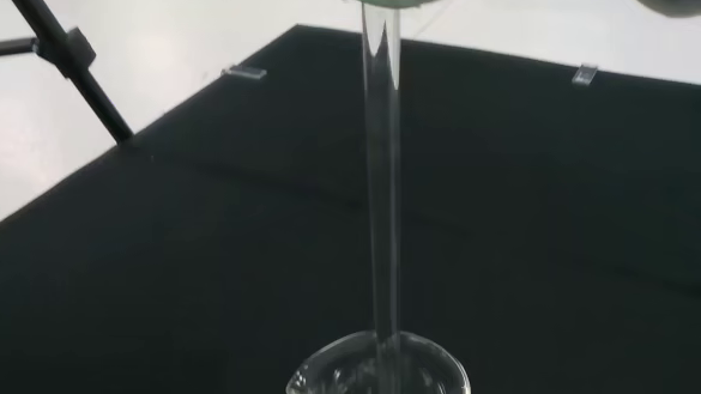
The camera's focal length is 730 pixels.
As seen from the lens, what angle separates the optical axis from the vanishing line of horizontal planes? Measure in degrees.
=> 32
